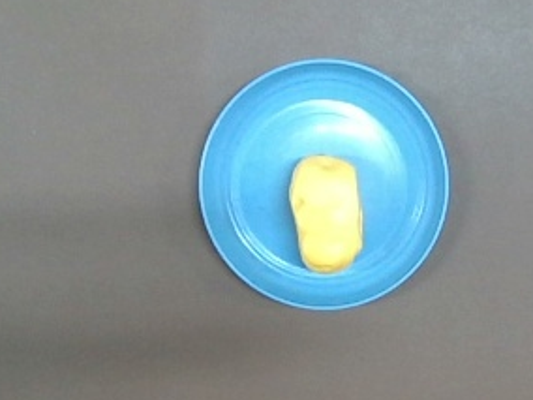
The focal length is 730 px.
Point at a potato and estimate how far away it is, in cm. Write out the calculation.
Pixel: (325, 213)
Edge pixels: (319, 157), (335, 270)
Size in pixels = √((335 - 319)² + (270 - 157)²) = 114 px
Actual size ≈ 8.7 cm
Distance = focal length × actual size / size in pixels = 730 × 8.7 / 114 = 55.7 cm
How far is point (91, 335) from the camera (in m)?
0.62
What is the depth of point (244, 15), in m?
0.56
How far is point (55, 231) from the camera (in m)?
0.60
